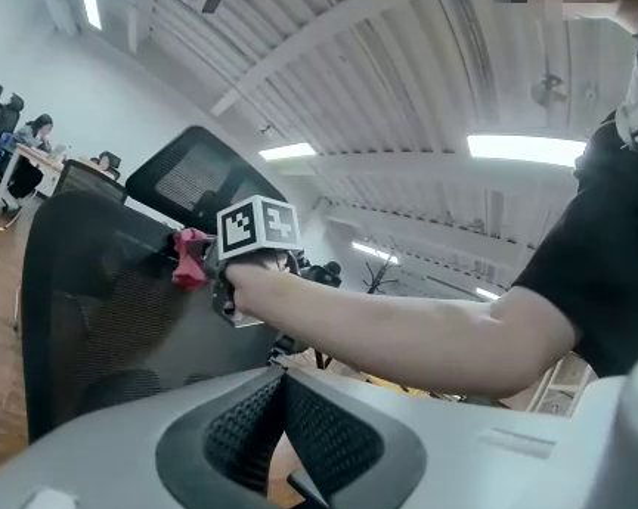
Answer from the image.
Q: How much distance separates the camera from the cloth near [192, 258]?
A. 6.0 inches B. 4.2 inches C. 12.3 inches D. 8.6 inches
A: C
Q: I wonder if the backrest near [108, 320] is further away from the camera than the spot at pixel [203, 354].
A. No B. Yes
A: A
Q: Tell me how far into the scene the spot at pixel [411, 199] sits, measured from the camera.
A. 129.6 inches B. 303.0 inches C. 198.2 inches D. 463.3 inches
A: A
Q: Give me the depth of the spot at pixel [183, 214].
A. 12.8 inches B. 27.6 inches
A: A
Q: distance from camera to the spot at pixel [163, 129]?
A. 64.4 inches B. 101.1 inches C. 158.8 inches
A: B
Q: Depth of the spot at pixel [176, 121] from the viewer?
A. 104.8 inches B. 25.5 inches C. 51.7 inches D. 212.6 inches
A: A
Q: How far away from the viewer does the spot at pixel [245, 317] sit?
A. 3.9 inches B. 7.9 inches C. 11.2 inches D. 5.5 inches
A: C
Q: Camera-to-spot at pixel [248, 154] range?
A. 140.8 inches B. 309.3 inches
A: A
